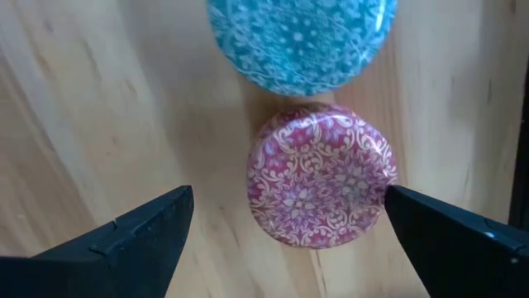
Exercise: find the lateral displacement from the fingertips to the pink holder at <321, 175>. Answer: 0.010 m right.
how far to the pale blue holder at <299, 37> from the fingertips Answer: 0.059 m.
